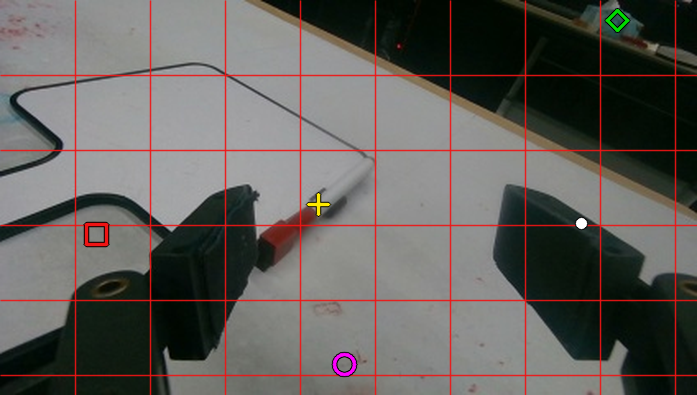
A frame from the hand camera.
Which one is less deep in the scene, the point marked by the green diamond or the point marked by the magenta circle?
The point marked by the magenta circle.

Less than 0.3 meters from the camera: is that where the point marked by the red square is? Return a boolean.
True

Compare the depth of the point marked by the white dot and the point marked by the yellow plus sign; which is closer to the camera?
The point marked by the white dot.

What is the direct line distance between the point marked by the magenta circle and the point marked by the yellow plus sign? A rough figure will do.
Around 0.09 meters.

